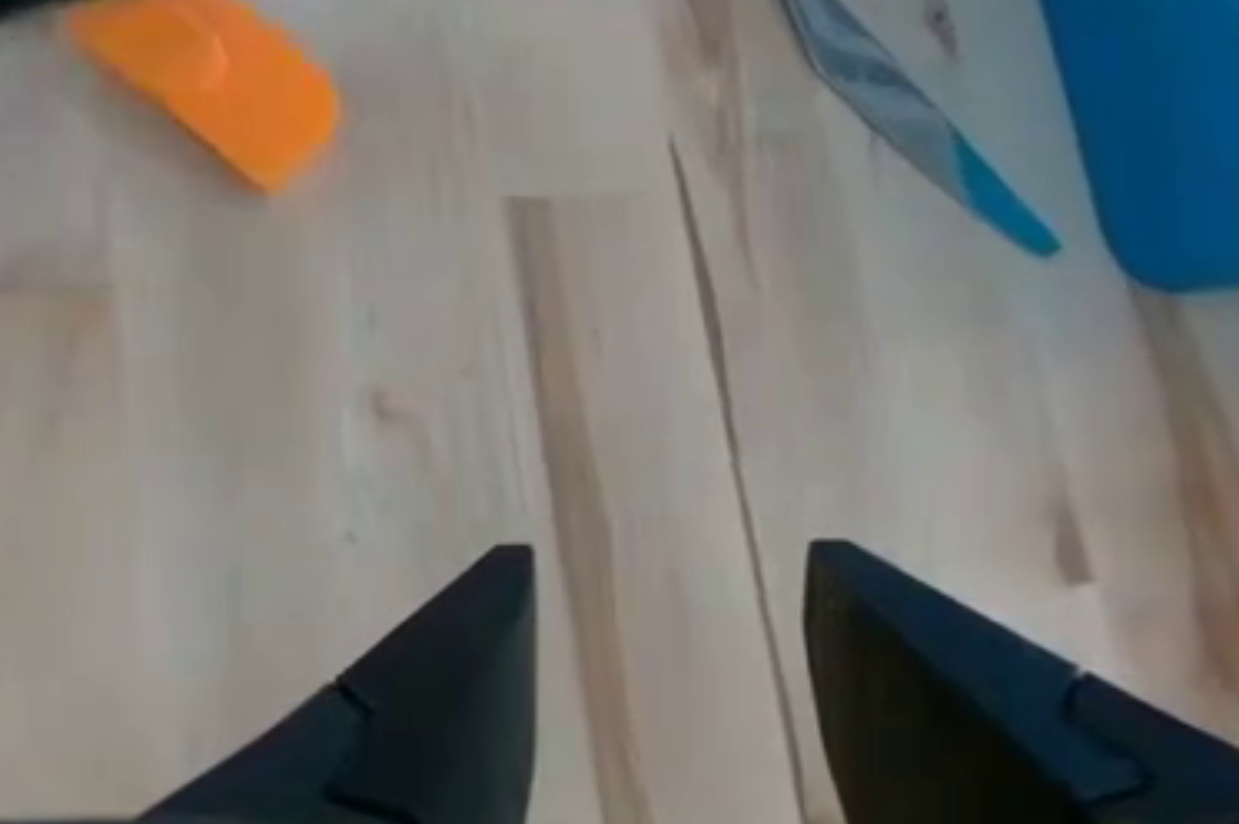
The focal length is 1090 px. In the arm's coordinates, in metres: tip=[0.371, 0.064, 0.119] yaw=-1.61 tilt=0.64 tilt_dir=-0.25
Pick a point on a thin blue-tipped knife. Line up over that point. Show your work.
Thin blue-tipped knife: pixel (848, 58)
Spot straight below the gripper: (547, 654)
Offset right in the picture ~ 0.077 m
Offset up in the picture ~ 0.155 m
Picture right, in the arm's axes = (cos(yaw), sin(yaw)) = (cos(-1.61), sin(-1.61)) = (-0.039, -0.999)
Picture up, in the arm's axes = (-sin(yaw), cos(yaw)) = (0.999, -0.039)
Move = offset right * picture right + offset up * picture up = 0.077 * (-0.039, -0.999) + 0.155 * (0.999, -0.039) = (0.152, -0.083) m
Target = tip + move = (0.371, 0.064) + (0.152, -0.083) = (0.523, -0.019) m
Distance to move = sqrt(0.152**2 + (-0.083)**2) = 0.173 m
Lined up before moving (within 0.02 m)? 0.173 >= 0.02, so no
